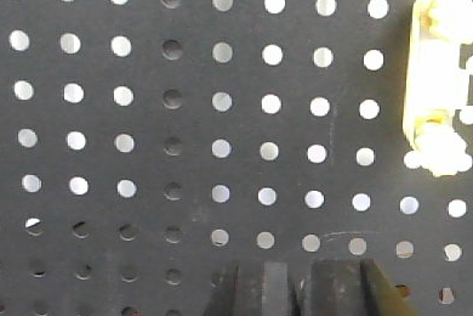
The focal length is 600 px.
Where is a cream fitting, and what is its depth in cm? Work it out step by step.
Location: (440, 83)
Edge pixels: (405, 77), (469, 86)
Span in pixels = √((469 − 405)² + (86 − 77)²) = 65 px
Real span ≈ 1.9 cm
Distance = focal length × real span ÷ span in pixels = 600 × 1.9 ÷ 65 = 17.5 cm
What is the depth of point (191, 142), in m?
0.20
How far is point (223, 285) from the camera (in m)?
0.10
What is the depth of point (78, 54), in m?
0.19
